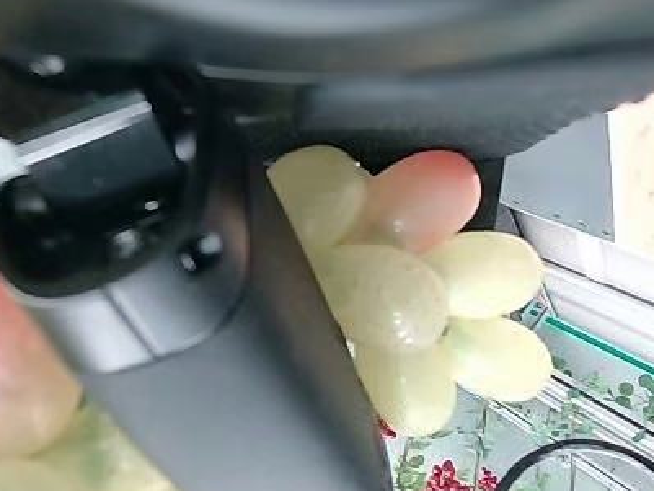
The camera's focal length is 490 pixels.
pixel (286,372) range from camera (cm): 6
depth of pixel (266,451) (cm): 7
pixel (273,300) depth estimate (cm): 6
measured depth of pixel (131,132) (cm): 5
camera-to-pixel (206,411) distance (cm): 6
